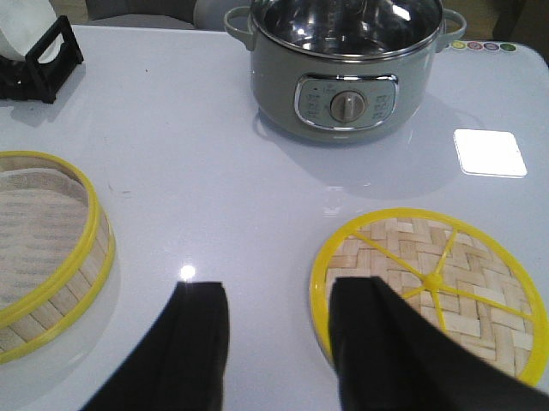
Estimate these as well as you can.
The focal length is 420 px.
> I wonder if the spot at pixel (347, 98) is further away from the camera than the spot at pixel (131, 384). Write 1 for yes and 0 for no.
1
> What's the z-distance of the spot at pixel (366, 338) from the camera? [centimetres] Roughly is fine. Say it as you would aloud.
Nine centimetres.
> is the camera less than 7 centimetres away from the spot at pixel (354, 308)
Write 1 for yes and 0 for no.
0
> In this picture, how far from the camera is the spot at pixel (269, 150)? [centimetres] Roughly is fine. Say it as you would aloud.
Fifty-seven centimetres.
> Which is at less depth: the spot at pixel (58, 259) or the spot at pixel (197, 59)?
The spot at pixel (58, 259).
